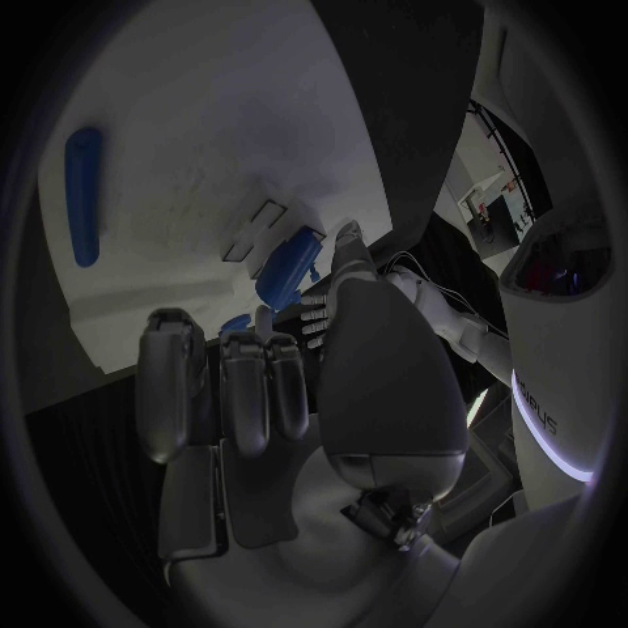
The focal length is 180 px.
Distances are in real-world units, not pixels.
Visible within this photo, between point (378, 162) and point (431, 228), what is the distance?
134.6cm

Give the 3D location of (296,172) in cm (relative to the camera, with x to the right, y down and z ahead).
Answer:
(-0.8, -7.2, 9.8)

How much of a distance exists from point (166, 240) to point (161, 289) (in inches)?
1.90

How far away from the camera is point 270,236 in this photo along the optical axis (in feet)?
0.42

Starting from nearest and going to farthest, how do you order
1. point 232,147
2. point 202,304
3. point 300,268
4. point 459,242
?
1. point 232,147
2. point 300,268
3. point 202,304
4. point 459,242

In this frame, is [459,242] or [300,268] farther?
[459,242]

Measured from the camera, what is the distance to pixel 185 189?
0.220ft

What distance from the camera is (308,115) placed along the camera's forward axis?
0.217ft

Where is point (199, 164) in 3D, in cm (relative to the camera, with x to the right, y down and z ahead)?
(-5.1, -5.6, 6.1)

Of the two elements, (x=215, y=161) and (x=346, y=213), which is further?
(x=346, y=213)

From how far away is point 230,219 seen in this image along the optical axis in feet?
0.34

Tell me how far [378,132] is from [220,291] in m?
0.18

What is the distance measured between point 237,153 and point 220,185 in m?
0.02

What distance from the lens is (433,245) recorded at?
105.7 cm

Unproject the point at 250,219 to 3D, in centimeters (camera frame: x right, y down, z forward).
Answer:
(-3.9, -5.0, 10.7)

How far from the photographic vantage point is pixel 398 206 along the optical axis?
0.733 ft

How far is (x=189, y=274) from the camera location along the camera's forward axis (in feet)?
0.42

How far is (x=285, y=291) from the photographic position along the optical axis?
5.45 inches

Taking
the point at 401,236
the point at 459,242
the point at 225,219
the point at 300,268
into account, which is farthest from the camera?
the point at 459,242

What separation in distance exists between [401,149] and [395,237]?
30.7cm

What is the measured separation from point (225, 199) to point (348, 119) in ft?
0.27

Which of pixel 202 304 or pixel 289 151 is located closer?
pixel 289 151

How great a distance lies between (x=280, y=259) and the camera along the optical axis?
13.2 cm
